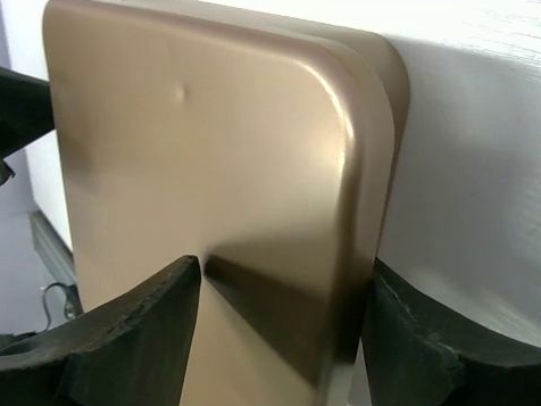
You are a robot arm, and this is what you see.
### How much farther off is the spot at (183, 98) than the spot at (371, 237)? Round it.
Roughly 3 cm.

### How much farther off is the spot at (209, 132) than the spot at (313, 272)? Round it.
Roughly 2 cm.

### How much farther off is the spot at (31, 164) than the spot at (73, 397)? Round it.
Roughly 62 cm.

